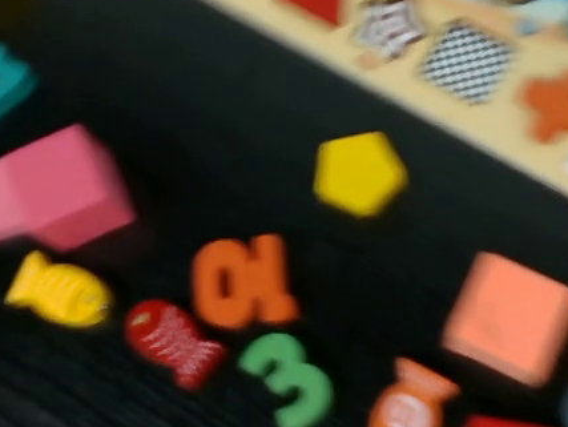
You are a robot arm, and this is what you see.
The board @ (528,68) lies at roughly 37.1 cm from the camera.
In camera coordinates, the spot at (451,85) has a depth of 37.6 cm.
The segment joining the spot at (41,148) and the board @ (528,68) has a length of 22.3 cm.
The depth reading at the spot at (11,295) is 35.9 cm.
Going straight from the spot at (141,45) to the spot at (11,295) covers 13.4 cm.
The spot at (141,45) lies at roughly 39.8 cm from the camera.
